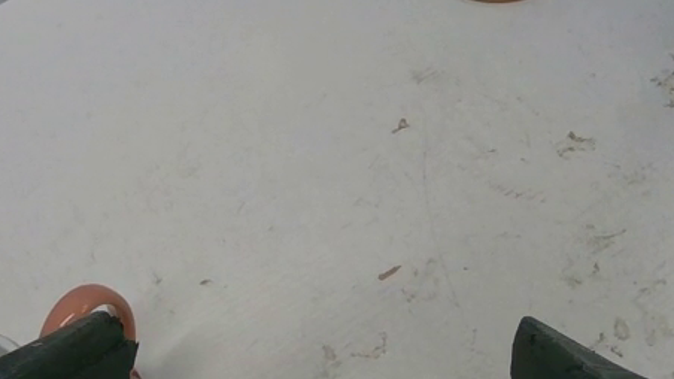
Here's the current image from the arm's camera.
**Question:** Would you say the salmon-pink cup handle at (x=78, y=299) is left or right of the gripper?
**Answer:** Left.

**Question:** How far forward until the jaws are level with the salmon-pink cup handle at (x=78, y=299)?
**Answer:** Estimated 6.6 centimeters.

